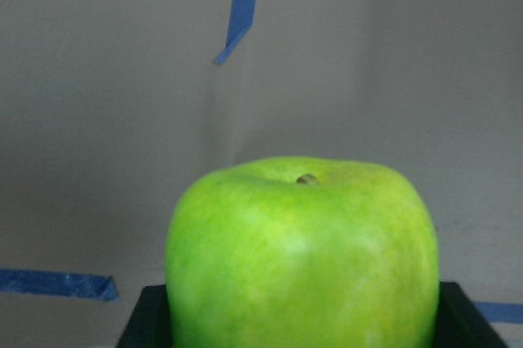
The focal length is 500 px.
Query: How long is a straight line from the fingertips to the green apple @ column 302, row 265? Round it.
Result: 4 cm
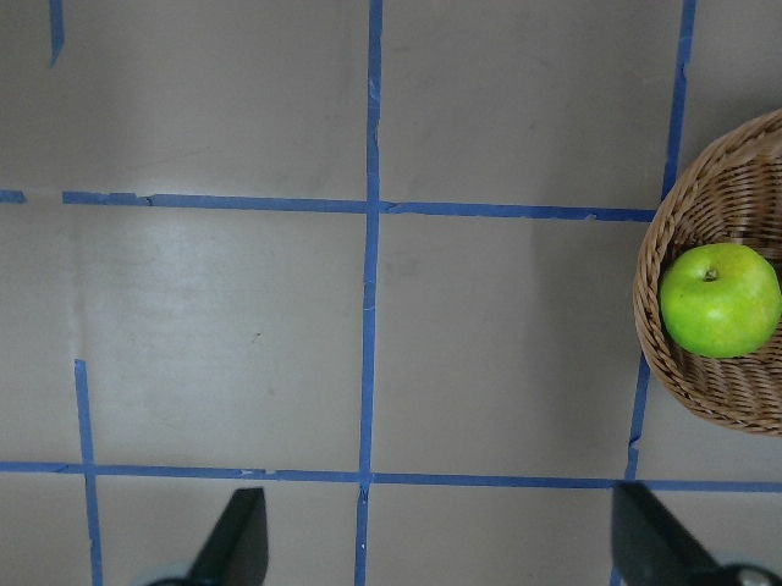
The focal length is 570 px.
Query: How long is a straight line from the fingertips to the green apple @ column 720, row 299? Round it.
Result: 33 cm
